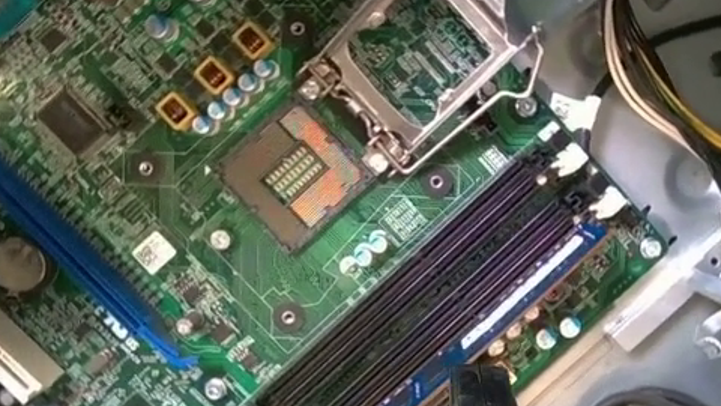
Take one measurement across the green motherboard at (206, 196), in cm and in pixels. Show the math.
Physical size ≈ 15.6 cm
Opposite edges: (23, 26), (339, 321)
Size in pixels = √((339 - 23)² + (321 - 26)²) = 432 px
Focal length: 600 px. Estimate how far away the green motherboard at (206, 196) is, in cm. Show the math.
Distance = focal length × physical size / size in pixels = 600 × 15.6 / 432 = 21.7 cm
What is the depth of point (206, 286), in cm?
22.0
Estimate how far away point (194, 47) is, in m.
0.21
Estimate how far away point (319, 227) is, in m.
0.22
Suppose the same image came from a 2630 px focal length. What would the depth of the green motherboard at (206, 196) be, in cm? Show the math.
Distance = focal length × physical size / size in pixels = 2630 × 15.6 / 432 = 95.0 cm
